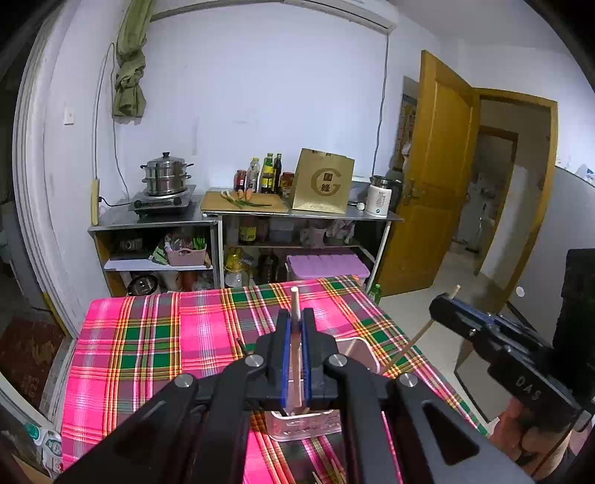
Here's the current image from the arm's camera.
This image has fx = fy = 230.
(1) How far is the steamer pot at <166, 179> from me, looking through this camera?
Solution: ~99.6 cm
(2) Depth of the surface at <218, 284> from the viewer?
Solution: ~124.0 cm
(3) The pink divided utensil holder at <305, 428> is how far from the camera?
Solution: ~26.2 cm
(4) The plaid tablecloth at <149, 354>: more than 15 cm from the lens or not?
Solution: yes
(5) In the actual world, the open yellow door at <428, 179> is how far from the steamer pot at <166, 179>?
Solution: ~163.9 cm
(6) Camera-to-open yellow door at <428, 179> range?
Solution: ~134.2 cm
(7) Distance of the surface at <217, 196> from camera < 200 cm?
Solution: yes
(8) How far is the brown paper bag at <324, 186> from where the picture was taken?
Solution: ~111.9 cm
